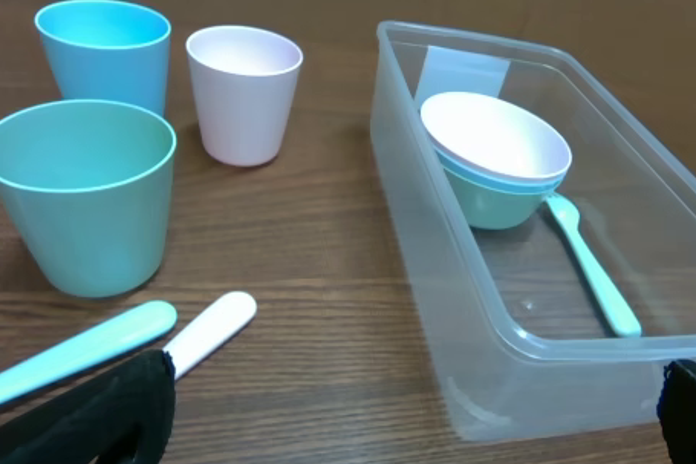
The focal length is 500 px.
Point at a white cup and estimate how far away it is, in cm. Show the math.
Location: (243, 60)
Opposite edges: (244, 26), (244, 166)
Span in the image = 166 - 26 = 140 px
Physical span ≈ 10.2 cm
Distance = focal length * physical span / span in the image = 500 * 10.2 / 140 = 36.4 cm
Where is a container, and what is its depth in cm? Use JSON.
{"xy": [543, 377], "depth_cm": 19.9}
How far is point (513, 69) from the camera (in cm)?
45.4
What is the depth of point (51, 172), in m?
0.253
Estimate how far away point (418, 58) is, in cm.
42.6
